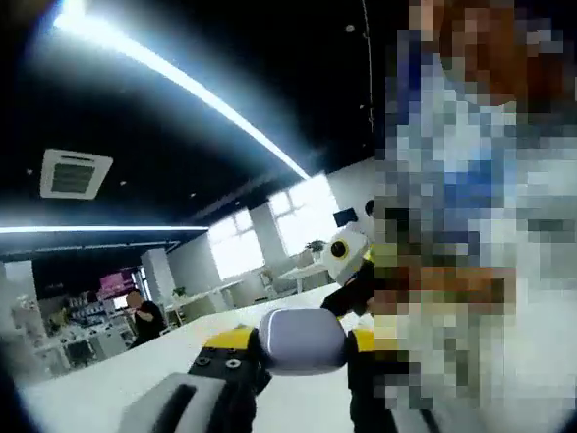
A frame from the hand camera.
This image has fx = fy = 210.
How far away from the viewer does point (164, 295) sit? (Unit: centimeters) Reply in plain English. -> The estimated depth of point (164, 295) from the camera is 481.9 cm.
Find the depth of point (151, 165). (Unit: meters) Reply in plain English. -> From where the picture was taken, point (151, 165) is about 2.304 m away.
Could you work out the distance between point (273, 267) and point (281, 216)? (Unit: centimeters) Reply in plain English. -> The distance of point (273, 267) from point (281, 216) is about 120.6 cm.
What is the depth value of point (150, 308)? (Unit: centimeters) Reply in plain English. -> The distance from the camera to point (150, 308) is 200.3 cm.
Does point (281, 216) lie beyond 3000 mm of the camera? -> Yes.
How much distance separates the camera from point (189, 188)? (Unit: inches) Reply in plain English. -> Point (189, 188) has a depth from the camera of 131.3 in.
